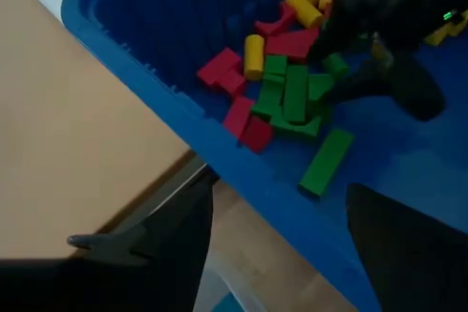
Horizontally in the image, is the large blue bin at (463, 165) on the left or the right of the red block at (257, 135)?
right
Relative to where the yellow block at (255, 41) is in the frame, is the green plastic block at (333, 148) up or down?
down
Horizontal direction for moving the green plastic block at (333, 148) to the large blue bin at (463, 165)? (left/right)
right
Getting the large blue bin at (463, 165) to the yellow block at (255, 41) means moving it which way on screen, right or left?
left
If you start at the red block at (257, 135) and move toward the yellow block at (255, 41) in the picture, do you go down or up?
up
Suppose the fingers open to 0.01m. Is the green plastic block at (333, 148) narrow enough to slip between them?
nope
